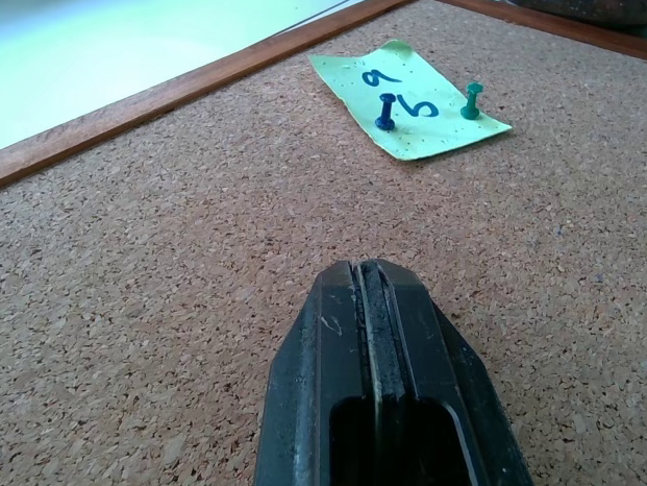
**In terms of distance from the camera, does the point at column 5, row 338 exceed the green note located at column 412, row 100? Answer yes or no.**
no

**depth of the point at column 94, row 250**
12 cm

**How far apart are the green note located at column 412, row 100 and the point at column 119, row 176 in real space, point to point?**
12 cm

